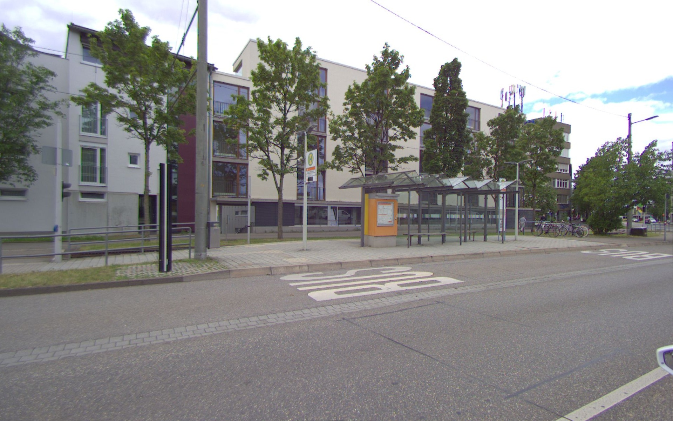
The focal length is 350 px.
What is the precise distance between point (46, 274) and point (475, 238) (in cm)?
1612

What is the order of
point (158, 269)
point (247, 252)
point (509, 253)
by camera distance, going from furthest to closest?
point (509, 253) > point (247, 252) > point (158, 269)

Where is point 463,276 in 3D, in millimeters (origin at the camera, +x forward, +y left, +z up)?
(8542, -3092, -1504)

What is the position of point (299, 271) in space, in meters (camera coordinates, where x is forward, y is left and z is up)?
(8.42, 0.97, -1.37)

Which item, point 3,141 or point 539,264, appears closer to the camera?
point 539,264

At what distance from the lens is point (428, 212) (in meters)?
15.3

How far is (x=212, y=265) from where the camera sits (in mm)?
8026

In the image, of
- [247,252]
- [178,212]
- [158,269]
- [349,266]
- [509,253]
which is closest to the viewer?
[158,269]

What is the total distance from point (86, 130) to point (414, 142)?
2588cm

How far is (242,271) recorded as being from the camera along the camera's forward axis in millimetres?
8030

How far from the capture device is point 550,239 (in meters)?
17.6

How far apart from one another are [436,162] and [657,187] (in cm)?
1499

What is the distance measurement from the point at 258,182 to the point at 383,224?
1479 cm

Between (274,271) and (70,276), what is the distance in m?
4.00

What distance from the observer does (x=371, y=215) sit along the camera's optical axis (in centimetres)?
1309

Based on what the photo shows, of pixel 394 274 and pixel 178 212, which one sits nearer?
pixel 394 274

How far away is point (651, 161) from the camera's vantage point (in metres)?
24.2

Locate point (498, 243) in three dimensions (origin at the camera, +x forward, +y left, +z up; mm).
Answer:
(14699, -6785, -1246)

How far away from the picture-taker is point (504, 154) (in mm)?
29165

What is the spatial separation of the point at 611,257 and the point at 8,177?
27876mm

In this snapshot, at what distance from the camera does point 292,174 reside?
27017 mm

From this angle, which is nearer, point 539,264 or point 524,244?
point 539,264

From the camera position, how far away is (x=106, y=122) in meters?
20.0
